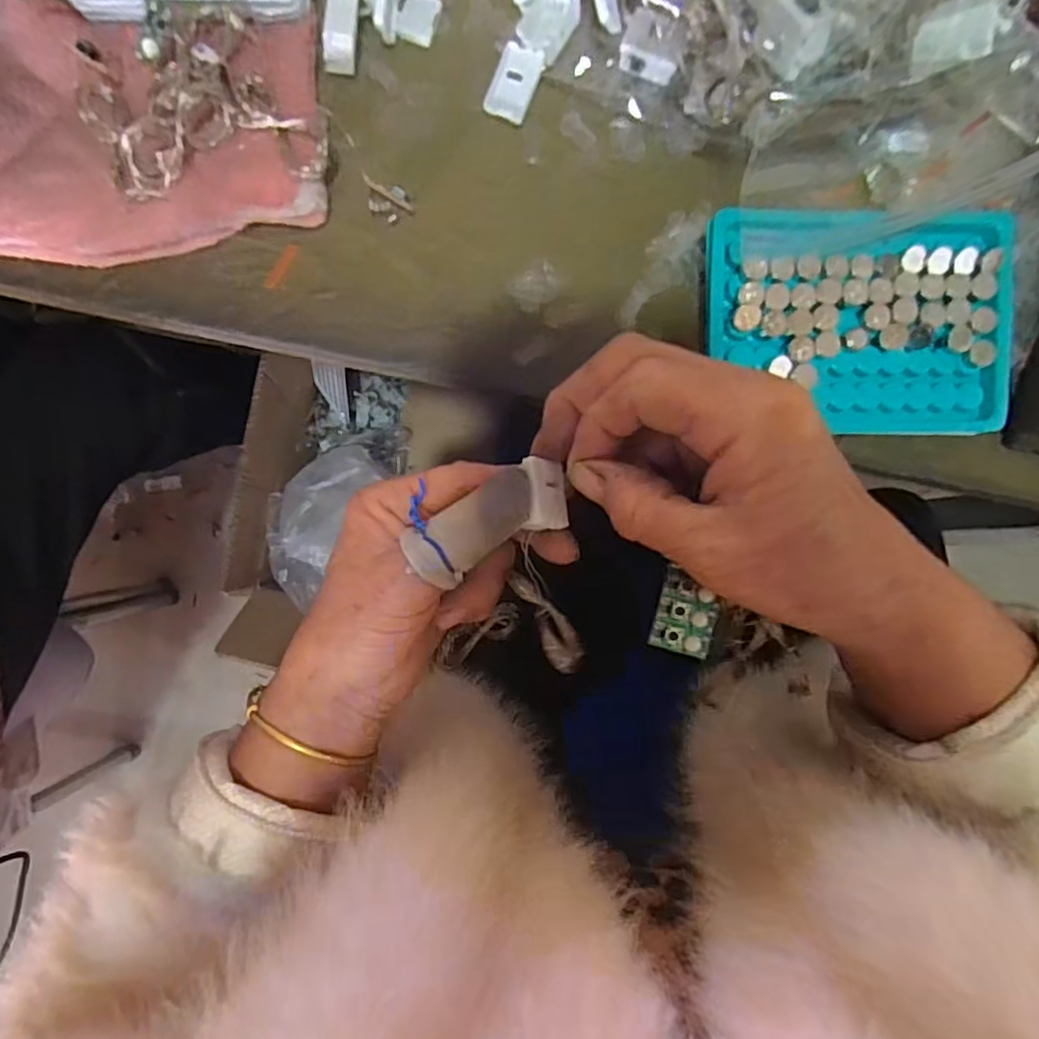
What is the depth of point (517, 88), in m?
0.273
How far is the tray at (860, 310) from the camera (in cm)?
27.9
